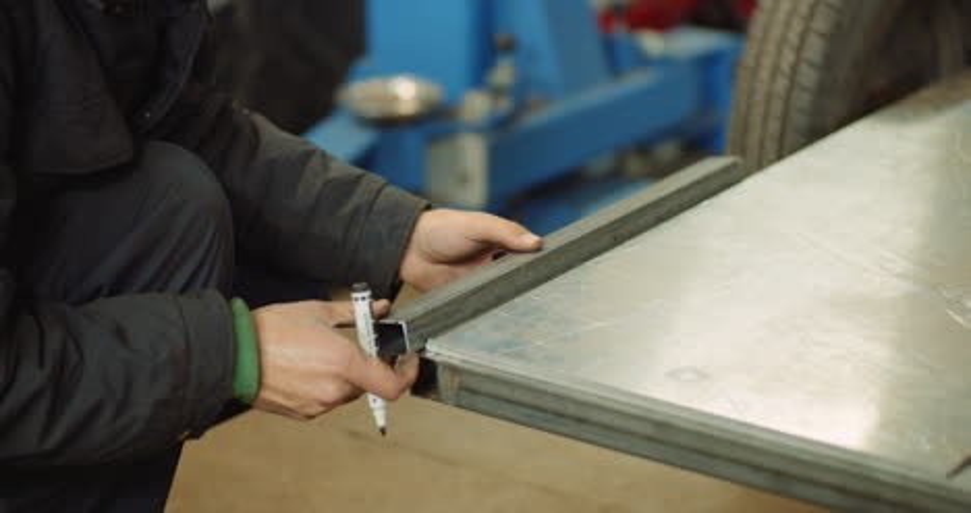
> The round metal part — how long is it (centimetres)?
16
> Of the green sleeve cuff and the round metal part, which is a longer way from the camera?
round metal part
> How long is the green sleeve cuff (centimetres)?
9
